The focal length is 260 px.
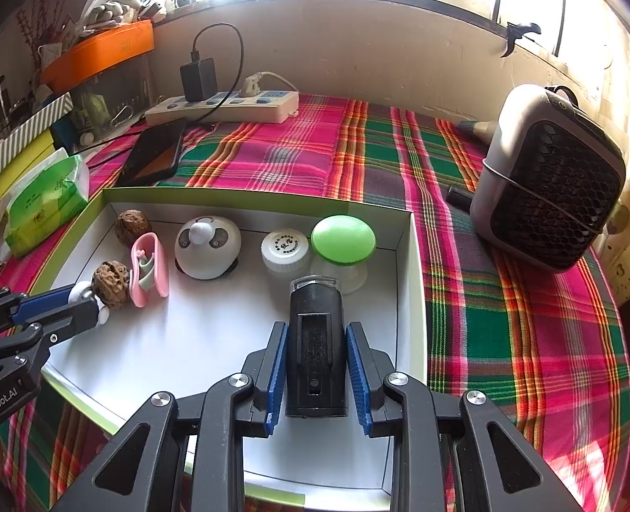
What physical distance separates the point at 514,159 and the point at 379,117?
0.828 feet

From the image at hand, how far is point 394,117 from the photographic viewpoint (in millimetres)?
336

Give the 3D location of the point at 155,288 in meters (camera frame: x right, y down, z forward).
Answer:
(-0.101, 0.020, 0.142)

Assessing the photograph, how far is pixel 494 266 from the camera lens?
0.163 metres

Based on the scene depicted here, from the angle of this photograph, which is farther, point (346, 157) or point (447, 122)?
point (447, 122)

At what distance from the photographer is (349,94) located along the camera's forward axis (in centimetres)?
39.4

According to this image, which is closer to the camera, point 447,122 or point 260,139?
point 260,139

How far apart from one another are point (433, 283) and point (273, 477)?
0.142 metres

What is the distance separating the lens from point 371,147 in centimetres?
26.5

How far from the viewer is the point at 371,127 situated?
11.87 inches

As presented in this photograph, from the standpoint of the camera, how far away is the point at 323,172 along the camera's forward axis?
0.222 meters

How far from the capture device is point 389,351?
12.4cm

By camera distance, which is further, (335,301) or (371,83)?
(371,83)

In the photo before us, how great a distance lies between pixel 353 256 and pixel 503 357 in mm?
115

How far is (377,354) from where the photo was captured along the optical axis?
93 mm

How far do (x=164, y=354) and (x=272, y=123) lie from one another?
286mm

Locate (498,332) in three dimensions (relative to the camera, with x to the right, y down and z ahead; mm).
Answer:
(117, 48, 130)

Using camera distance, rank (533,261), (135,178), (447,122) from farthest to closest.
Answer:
(447,122), (135,178), (533,261)

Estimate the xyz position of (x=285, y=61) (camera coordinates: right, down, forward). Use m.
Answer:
(-0.051, -0.346, 0.366)

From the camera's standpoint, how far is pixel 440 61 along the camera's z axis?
30.3 cm

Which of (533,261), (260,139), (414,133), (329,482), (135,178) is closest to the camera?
(329,482)

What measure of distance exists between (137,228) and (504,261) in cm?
27.2

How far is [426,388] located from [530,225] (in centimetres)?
14.9
